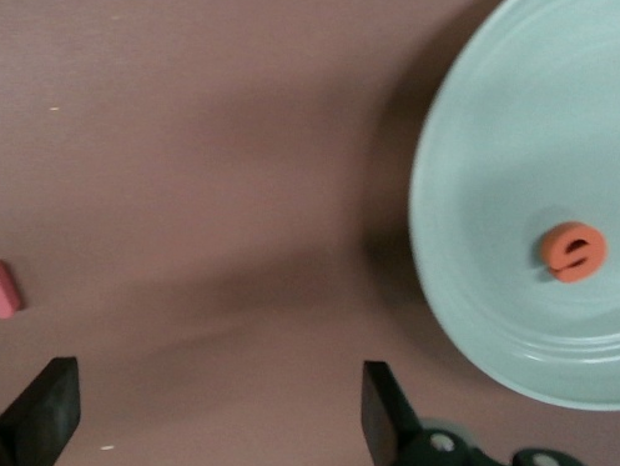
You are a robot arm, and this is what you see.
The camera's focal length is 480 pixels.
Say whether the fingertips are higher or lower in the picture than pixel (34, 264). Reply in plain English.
In the picture, the fingertips appear lower than pixel (34, 264).
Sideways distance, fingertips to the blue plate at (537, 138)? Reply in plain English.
The lateral shift required before the jaws line up with the blue plate is 0.129 m to the right.
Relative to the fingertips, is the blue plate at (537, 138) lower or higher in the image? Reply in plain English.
The blue plate at (537, 138) is higher in the image.
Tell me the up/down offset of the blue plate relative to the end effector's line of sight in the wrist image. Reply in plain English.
The tool-frame vertical offset from the gripper line to the blue plate comes out to 0.079 m up.
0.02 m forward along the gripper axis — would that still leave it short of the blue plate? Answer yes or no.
Yes
